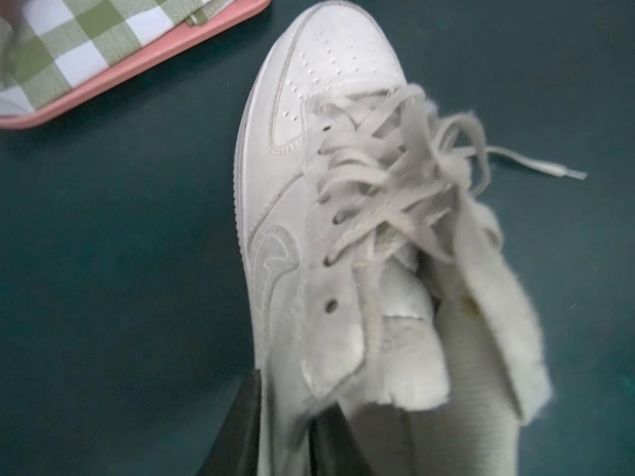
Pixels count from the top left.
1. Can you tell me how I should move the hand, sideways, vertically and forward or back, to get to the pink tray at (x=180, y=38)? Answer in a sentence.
To land the fingertips on the pink tray at (x=180, y=38), translate the gripper 2.8 inches to the left, 4.4 inches up and 6.1 inches forward.
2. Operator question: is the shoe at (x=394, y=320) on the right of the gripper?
yes
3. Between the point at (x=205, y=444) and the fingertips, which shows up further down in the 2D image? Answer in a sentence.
The point at (x=205, y=444) is further down in the 2D image.
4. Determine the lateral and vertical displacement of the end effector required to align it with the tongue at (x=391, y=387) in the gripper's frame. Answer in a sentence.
To point right at the tongue at (x=391, y=387), I need to shift 1.1 inches to the right and 0.6 inches up.
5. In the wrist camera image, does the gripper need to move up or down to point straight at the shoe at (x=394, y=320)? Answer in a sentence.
In my own camera frame, to point at the shoe at (x=394, y=320) I have to go up.
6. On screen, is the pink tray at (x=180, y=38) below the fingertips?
No.
